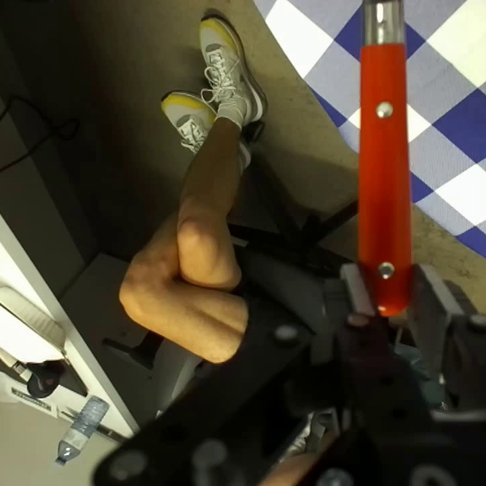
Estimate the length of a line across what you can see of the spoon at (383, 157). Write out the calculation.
Physical size ~ 1.6 cm
Endpoints: (359, 158), (409, 157)
Size in pixels = sqrt((409 - 359)**2 + (158 - 157)**2) = 50 px
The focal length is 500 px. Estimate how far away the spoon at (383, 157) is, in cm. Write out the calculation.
Distance = focal length * physical size / size in pixels = 500 * 1.6 / 50 = 16.0 cm
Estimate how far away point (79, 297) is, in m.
2.401
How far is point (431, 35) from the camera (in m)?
0.298
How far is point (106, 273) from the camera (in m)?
2.487
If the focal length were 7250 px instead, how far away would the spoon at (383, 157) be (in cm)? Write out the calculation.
Distance = focal length * physical size / size in pixels = 7250 * 1.6 / 50 = 232.0 cm
